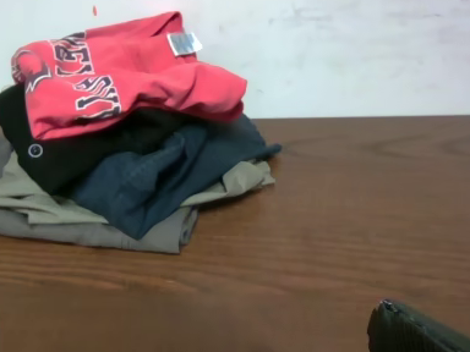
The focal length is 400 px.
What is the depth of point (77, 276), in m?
0.34
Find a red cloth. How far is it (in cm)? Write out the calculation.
Pixel: (102, 72)
Opposite edges: (24, 84), (212, 65)
Apparent size = √((212 - 24)² + (84 - 65)²) = 189 px
Physical size ≈ 17.7 cm
Distance from the camera = focal length · physical size / apparent size = 400 · 17.7 / 189 = 37.5 cm
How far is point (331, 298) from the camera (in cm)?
30.4
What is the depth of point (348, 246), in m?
0.35
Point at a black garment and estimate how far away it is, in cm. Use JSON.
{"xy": [59, 159], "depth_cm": 35.5}
